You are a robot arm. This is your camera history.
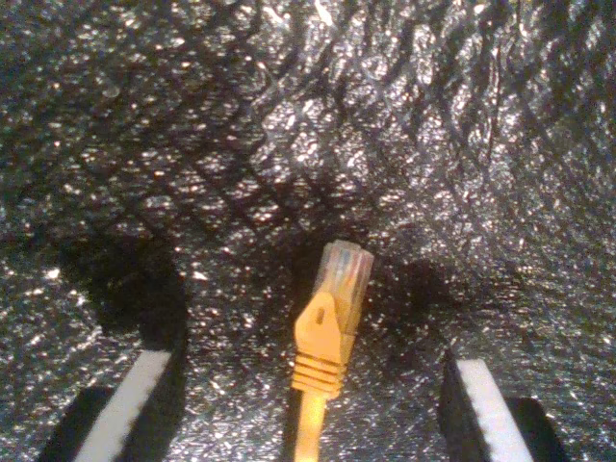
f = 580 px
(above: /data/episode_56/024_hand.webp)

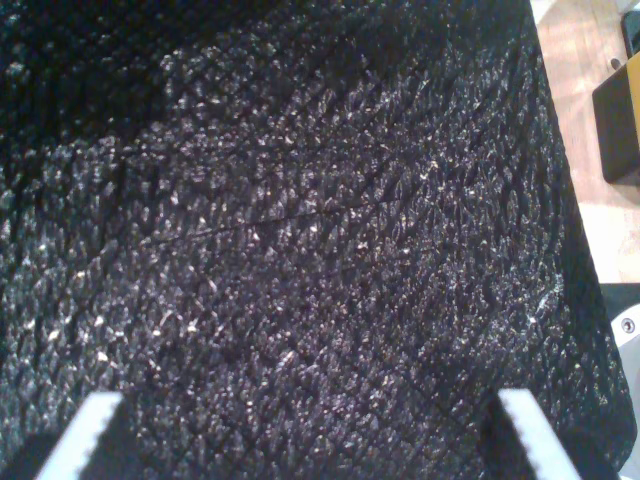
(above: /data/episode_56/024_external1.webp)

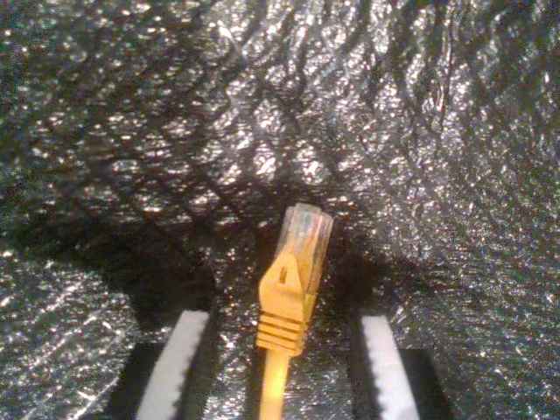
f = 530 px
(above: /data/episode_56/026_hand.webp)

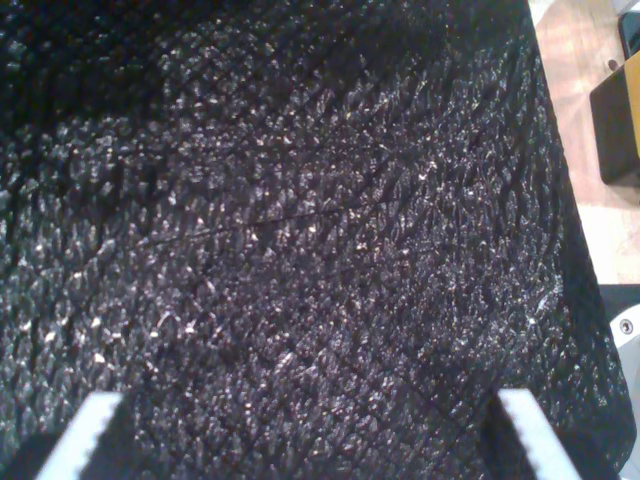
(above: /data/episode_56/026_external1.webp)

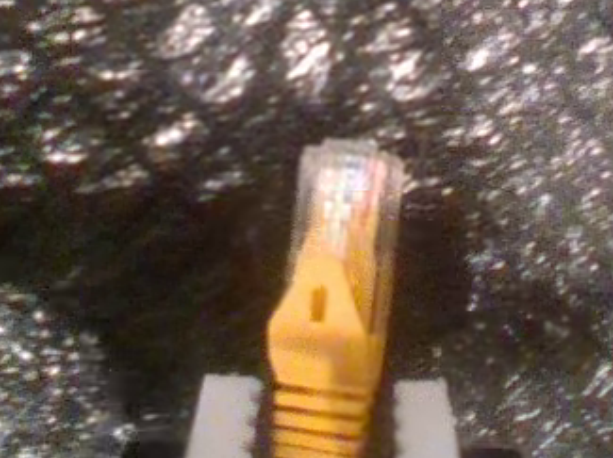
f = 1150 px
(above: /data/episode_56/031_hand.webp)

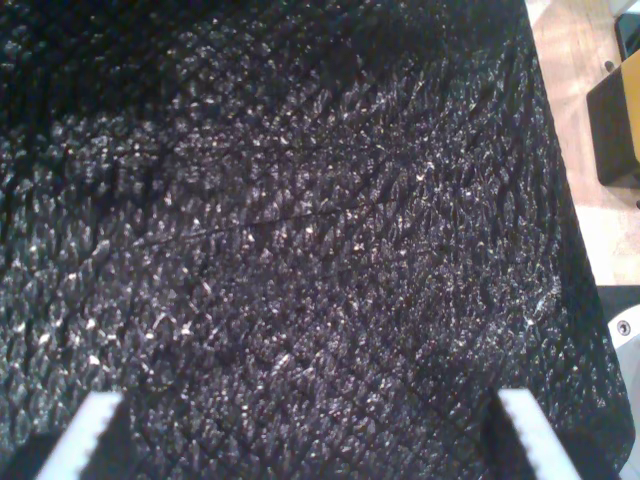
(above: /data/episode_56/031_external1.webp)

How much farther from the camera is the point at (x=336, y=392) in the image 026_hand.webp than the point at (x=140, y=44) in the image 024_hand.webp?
1.2 inches

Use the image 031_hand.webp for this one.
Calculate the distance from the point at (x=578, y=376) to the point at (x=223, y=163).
2.2 inches

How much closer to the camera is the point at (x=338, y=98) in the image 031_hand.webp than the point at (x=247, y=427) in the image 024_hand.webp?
0.8 inches

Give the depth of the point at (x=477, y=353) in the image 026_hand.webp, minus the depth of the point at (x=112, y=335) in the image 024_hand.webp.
0.9 inches

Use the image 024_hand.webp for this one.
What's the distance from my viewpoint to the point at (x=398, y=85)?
5.5 inches

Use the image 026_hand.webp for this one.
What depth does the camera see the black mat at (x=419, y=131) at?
5.6 inches

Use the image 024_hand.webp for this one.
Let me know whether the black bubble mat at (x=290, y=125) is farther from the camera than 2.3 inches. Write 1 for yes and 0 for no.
1

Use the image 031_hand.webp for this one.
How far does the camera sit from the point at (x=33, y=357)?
5.4 inches

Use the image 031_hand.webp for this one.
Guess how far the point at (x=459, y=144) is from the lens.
5.5 inches

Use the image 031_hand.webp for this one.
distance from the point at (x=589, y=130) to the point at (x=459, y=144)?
0.7 inches

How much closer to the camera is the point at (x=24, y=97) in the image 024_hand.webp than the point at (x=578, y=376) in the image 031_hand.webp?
1.1 inches

